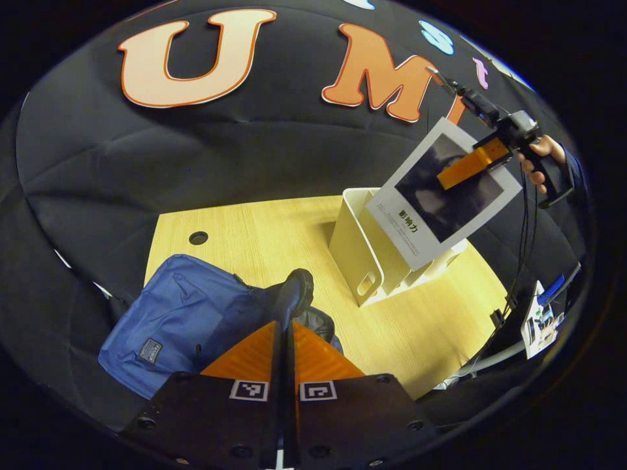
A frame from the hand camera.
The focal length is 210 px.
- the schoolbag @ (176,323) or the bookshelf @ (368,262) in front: the schoolbag
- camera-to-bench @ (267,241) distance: 57.3 cm
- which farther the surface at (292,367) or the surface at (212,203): the surface at (212,203)
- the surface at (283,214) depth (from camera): 66.7 cm
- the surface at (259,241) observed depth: 56.8 cm
